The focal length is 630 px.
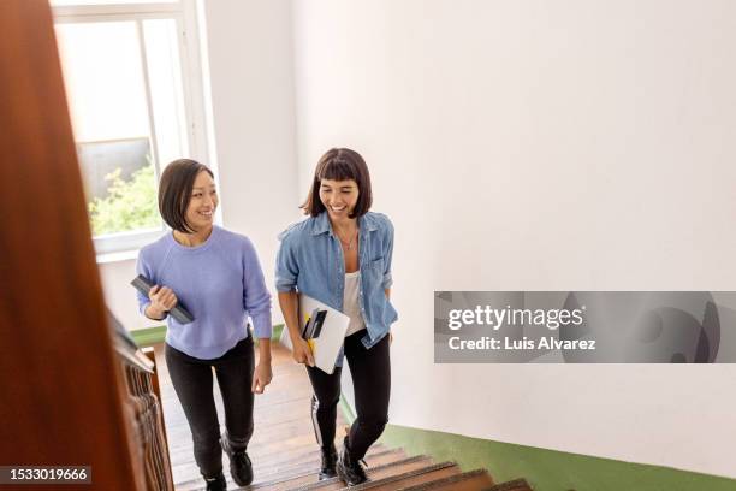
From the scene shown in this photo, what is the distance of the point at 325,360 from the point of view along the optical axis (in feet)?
7.30

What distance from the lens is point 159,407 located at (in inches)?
81.4

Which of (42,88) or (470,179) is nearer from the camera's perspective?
(42,88)

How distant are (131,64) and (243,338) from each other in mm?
2555

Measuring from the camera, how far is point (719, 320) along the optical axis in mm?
1434

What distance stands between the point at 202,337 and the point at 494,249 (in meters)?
1.02

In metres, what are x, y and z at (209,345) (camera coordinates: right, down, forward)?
(-0.53, 0.34, 2.12)

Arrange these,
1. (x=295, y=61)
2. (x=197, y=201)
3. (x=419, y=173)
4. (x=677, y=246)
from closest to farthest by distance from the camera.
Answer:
(x=677, y=246) < (x=197, y=201) < (x=419, y=173) < (x=295, y=61)

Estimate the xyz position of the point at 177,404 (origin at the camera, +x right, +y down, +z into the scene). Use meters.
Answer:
(-1.11, 0.93, 3.68)

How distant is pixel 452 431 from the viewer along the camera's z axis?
2.56 meters

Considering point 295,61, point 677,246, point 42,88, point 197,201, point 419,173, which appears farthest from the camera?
point 295,61

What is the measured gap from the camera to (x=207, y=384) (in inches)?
87.6

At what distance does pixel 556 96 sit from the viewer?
171 centimetres

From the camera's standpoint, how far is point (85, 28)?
3906mm

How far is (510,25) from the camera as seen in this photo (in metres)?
1.83

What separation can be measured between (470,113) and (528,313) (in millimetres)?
678

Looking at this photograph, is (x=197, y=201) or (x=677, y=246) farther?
(x=197, y=201)

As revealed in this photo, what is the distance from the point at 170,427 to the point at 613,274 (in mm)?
2696

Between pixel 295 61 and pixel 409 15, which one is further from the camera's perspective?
pixel 295 61

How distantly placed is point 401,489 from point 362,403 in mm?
324

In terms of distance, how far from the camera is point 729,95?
125cm

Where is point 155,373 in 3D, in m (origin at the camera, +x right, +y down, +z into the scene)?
(-0.70, 0.42, 2.06)

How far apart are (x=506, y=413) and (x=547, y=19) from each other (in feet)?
4.24
